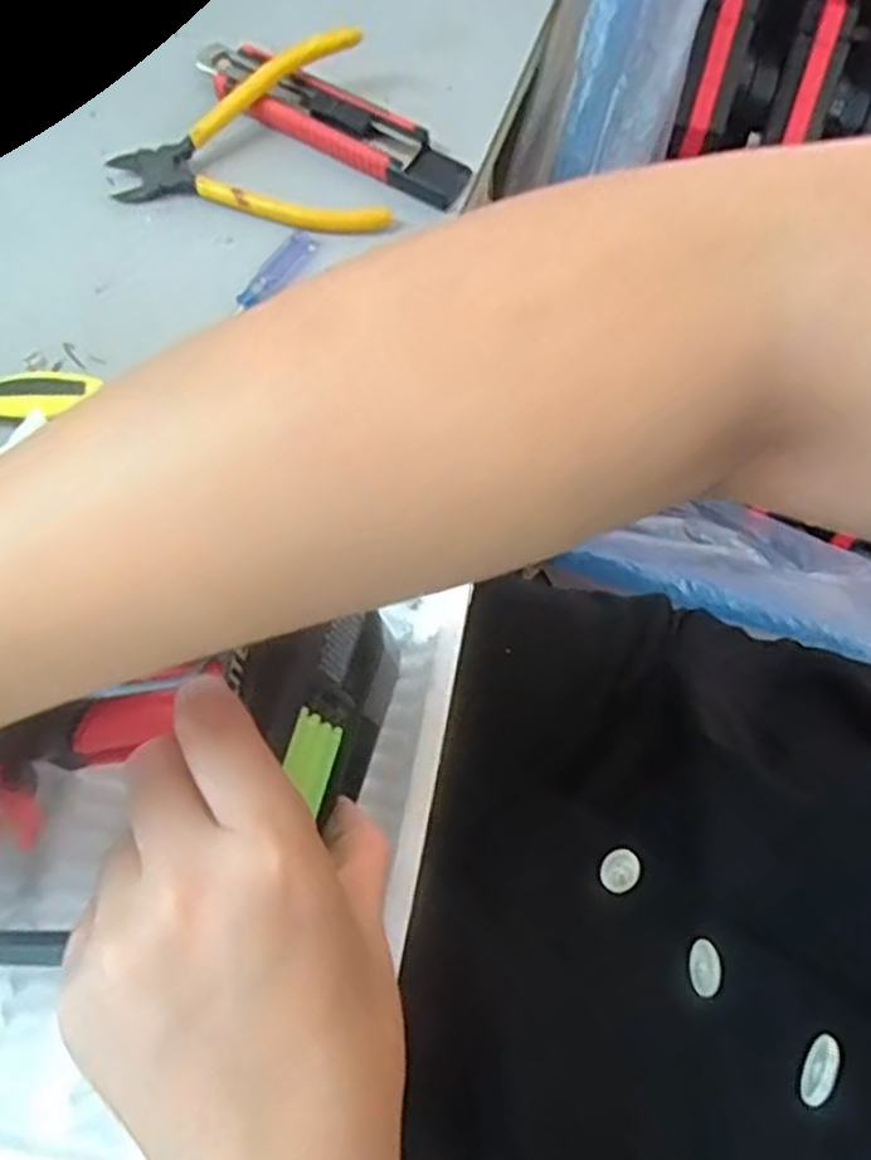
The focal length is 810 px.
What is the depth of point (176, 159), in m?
0.409
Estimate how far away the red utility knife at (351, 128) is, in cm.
43.9
